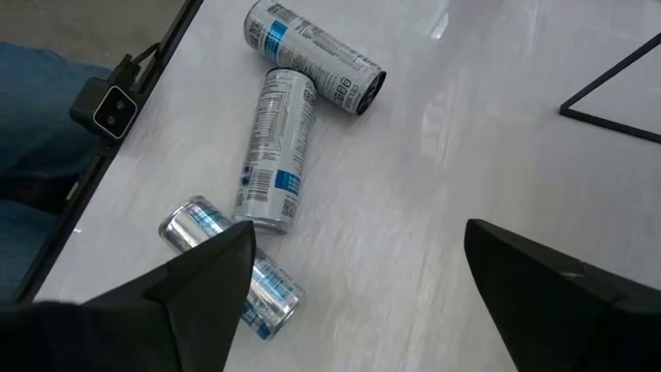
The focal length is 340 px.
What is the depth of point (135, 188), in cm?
34.7
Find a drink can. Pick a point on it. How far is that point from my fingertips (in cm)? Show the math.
Where the fingertips would meet: pixel (358, 243), depth ≈ 10.9 cm
Drink can: pixel (272, 176), depth ≈ 29.9 cm
Forward = object depth − fingertip depth = 29.9 − 10.9 = 19.0 cm
Right of the fingertips ≈ -5.9 cm
Down from the fingertips ≈ -2.7 cm
Total distance = √(forward² + right² + down²) = √(19.0² + (-5.9)² + (-2.7)²) = 20.1 cm
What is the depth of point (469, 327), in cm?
31.7
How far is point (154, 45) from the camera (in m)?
0.391
